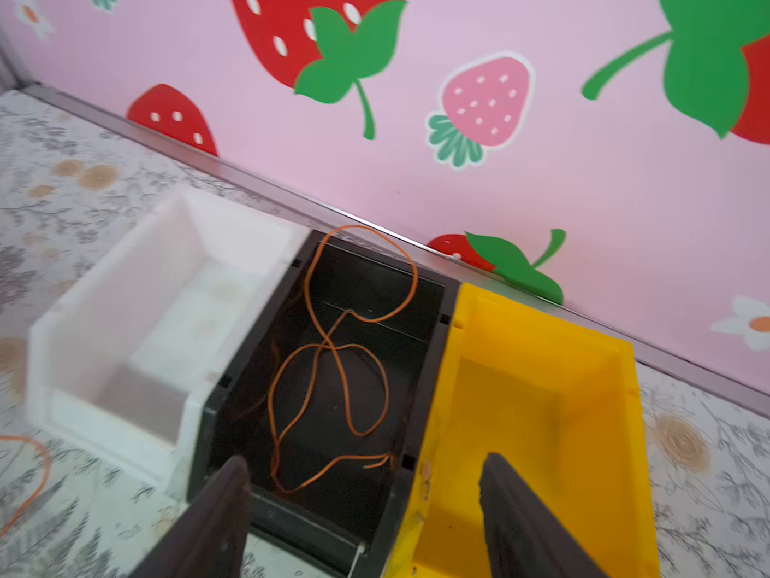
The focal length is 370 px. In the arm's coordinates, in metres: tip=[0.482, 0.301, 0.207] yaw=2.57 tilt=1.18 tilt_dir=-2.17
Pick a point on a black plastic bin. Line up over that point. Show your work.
Black plastic bin: pixel (323, 528)
Spot straight below the gripper: (343, 546)
Offset right in the picture ≈ -0.011 m
Offset up in the picture ≈ 0.008 m
Picture right, in the arm's axes = (cos(yaw), sin(yaw)) = (cos(2.57), sin(2.57)) = (-0.841, 0.541)
Picture up, in the arm's axes = (-sin(yaw), cos(yaw)) = (-0.541, -0.841)
Move = offset right × picture right + offset up × picture up = -0.011 × (-0.841, 0.541) + 0.008 × (-0.541, -0.841) = (0.005, -0.013) m
Goal = tip + move = (0.482, 0.301) + (0.005, -0.013) = (0.487, 0.288) m
Length of the move = √(0.005² + (-0.013)²) = 0.014 m
Lined up before the move (within 0.02 m)? 0.014 < 0.02, so yes
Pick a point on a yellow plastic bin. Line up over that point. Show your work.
Yellow plastic bin: pixel (537, 396)
Spot straight below the gripper: (343, 546)
Offset right in the picture ≈ 0.156 m
Offset up in the picture ≈ 0.097 m
Picture right, in the arm's axes = (cos(yaw), sin(yaw)) = (cos(2.57), sin(2.57)) = (-0.841, 0.541)
Picture up, in the arm's axes = (-sin(yaw), cos(yaw)) = (-0.541, -0.841)
Move = offset right × picture right + offset up × picture up = 0.156 × (-0.841, 0.541) + 0.097 × (-0.541, -0.841) = (-0.184, 0.003) m
Goal = tip + move = (0.482, 0.301) + (-0.184, 0.003) = (0.298, 0.304) m
Length of the move = √((-0.184)² + 0.003²) = 0.184 m
Lined up before the move (within 0.02 m)? 0.184 ≥ 0.02, so no
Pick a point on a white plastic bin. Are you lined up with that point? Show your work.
White plastic bin: pixel (137, 341)
Spot straight below the gripper: (343, 546)
Offset right in the picture ≈ -0.173 m
Offset up in the picture ≈ 0.135 m
Picture right, in the arm's axes = (cos(yaw), sin(yaw)) = (cos(2.57), sin(2.57)) = (-0.841, 0.541)
Picture up, in the arm's axes = (-sin(yaw), cos(yaw)) = (-0.541, -0.841)
Move = offset right × picture right + offset up × picture up = -0.173 × (-0.841, 0.541) + 0.135 × (-0.541, -0.841) = (0.072, -0.207) m
Goal = tip + move = (0.482, 0.301) + (0.072, -0.207) = (0.554, 0.094) m
Length of the move = √(0.072² + (-0.207)²) = 0.219 m
Lined up (within 0.02 m)? 0.219 ≥ 0.02, so no
